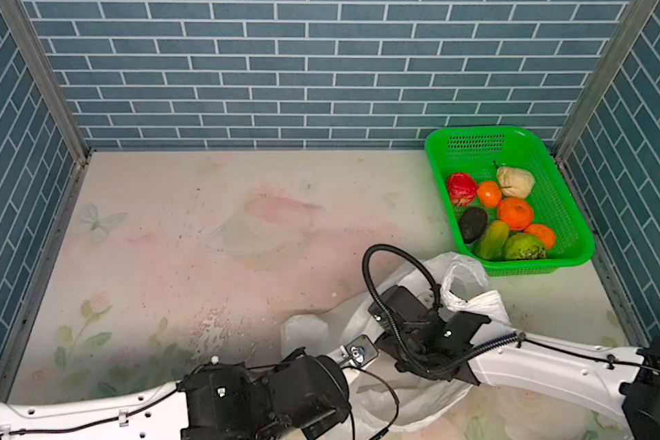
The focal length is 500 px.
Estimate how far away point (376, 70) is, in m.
1.104
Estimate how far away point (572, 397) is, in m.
0.520
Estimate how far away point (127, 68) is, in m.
1.099
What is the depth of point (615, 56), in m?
1.050
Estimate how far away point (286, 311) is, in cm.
96.2
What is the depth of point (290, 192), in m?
1.166
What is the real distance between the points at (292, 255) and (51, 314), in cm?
47.9
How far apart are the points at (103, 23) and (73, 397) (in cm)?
71.0
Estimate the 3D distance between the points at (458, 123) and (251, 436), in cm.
92.2
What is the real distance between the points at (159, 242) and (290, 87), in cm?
44.6
